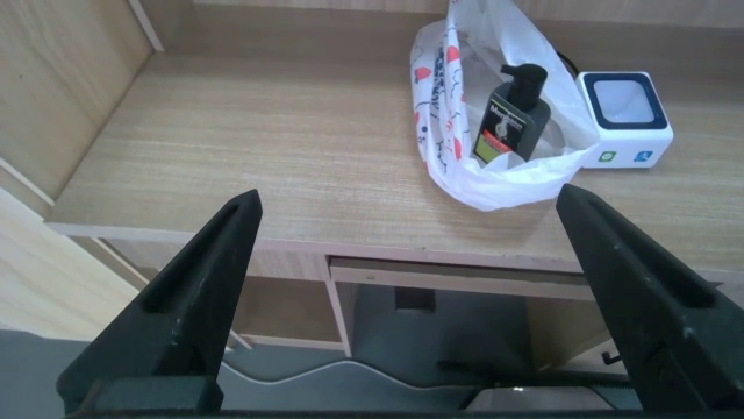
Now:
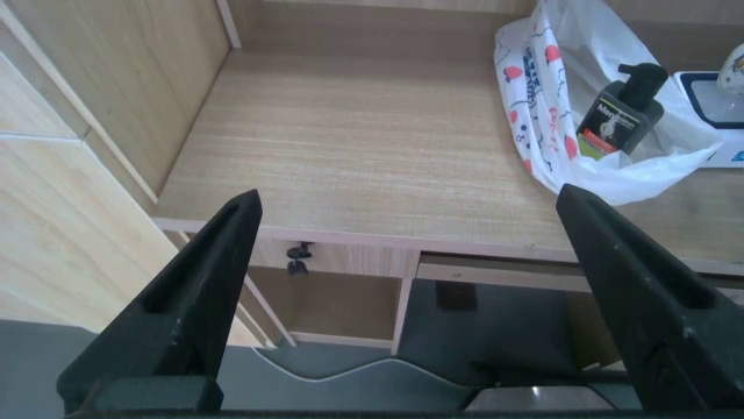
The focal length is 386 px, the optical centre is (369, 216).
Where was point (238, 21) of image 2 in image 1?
[158, 24]
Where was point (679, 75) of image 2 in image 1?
[583, 75]
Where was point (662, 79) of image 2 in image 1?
[541, 80]
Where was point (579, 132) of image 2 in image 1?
[480, 133]
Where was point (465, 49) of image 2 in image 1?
[389, 50]
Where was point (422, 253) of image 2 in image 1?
[329, 256]
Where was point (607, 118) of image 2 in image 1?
[499, 119]
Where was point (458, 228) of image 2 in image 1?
[351, 231]
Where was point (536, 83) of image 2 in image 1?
[441, 83]
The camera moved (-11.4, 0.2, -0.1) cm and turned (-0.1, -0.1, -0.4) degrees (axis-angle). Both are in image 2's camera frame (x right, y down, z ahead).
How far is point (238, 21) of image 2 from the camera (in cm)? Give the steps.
Same point in image 1: (158, 24)
Lens distortion: small
Without the rotation = (158, 24) rotated by (0.1, 0.1, 0.4) degrees = (160, 22)
Parallax in x = 160 − 238 = -78 px
Pixels from centre = 160 − 369 = -209 px
Depth = (focal length × move right − pixels from centre × move ahead) ÷ parallax = (386 × (-11.4) − (-209) × (-0.1)) ÷ (-78) = (-4400.4 − 20.9) ÷ (-78) = -4421.3 ÷ (-78) = 56.7 cm
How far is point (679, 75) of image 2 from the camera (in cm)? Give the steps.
Same point in image 1: (583, 75)
Lens distortion: small
Without the rotation = (583, 75) rotated by (0.1, 0.1, 0.4) degrees = (585, 76)
Parallax in x = 585 − 679 = -94 px
Pixels from centre = 585 − 369 = 216 px
Depth = (focal length × move right − pixels from centre × move ahead) ÷ parallax = (386 × (-11.4) − 216 × (-0.1)) ÷ (-94) = (-4400.4 − (-21.6)) ÷ (-94) = -4378.8 ÷ (-94) = 46.6 cm
